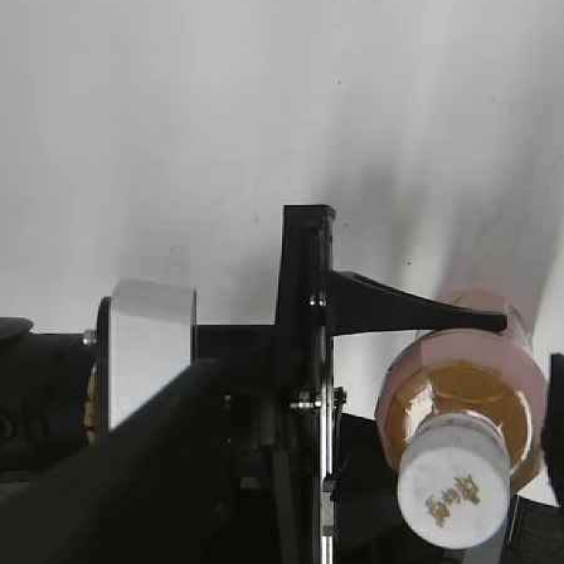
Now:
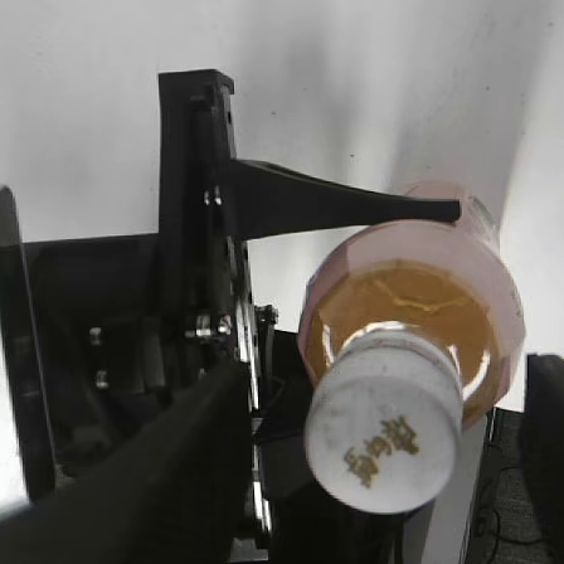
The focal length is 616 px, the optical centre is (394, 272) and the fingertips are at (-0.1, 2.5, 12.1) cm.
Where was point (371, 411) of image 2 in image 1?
[447, 469]
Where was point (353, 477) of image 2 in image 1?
[431, 518]
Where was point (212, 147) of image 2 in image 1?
[317, 262]
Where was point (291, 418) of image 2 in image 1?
[359, 483]
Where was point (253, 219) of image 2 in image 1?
[347, 319]
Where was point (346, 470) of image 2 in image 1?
[427, 512]
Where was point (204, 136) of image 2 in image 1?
[312, 253]
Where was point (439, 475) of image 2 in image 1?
[494, 521]
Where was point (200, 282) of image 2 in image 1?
[300, 365]
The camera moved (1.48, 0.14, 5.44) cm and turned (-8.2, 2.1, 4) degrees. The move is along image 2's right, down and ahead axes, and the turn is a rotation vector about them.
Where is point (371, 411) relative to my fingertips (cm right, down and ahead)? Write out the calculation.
In image 1: (447, 469)
Lens distortion: small
Corrected for the turn = (447, 469) rotated by (8.2, -2.1, -4) degrees = (433, 372)
Disparity in x = 433 - 371 = 62 px
Pixels from centre = 433 - 394 = 39 px
Depth = (focal length * move right - pixels from centre * move ahead) / disparity = (616 * 1.48 - 39 * 5.44) / 62 = (911.68 - 212.16) / 62 = 699.52 / 62 = 11.3 cm
Right of the camera = (x - centre x) * depth / focal length = (371 - 394) * 11.3 / 616 = -0.4 cm
Down from the camera = (y - centre y) * depth / focal length = (411 - 272) * 11.3 / 616 = 2.5 cm
Offset = (right, down, depth) - fingertips = (-0.4, 2.5, 11.3) - (-0.1, 2.5, 12.1) = (-0.3, 0.0, -0.8) cm
If I closed now, would that point be between the fingertips? yes
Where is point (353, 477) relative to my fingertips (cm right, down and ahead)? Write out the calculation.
In image 1: (431, 518)
Lens distortion: small
Corrected for the turn = (431, 518) rotated by (8.2, -2.1, -4) degrees = (421, 418)
Disparity in x = 421 - 353 = 68 px
Pixels from centre = 421 - 394 = 27 px
Depth = (focal length * move right - pixels from centre * move ahead) / disparity = (616 * 1.48 - 27 * 5.44) / 68 = (911.68 - 146.88) / 68 = 764.8 / 68 = 11.2 cm
Right of the camera = (x - centre x) * depth / focal length = (353 - 394) * 11.2 / 616 = -0.7 cm
Down from the camera = (y - centre y) * depth / focal length = (477 - 272) * 11.2 / 616 = 3.7 cm
Offset = (right, down, depth) - fingertips = (-0.7, 3.7, 11.2) - (-0.1, 2.5, 12.1) = (-0.6, 1.2, -0.9) cm
If I closed now, would that point be between the fingertips? yes
